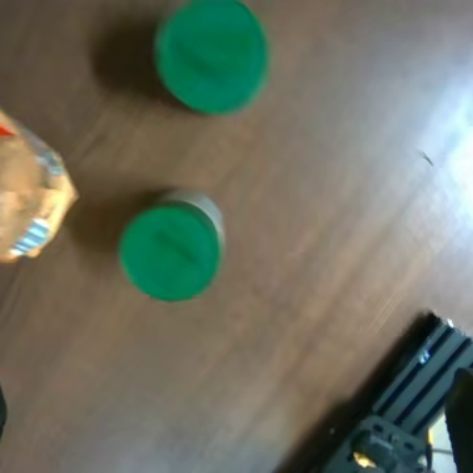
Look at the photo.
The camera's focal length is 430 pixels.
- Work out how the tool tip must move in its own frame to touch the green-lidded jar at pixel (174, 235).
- 3.8 cm left / 4.5 cm down / 18.2 cm forward
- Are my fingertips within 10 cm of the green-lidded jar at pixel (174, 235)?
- Nope
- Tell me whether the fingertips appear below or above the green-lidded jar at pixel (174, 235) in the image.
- Below
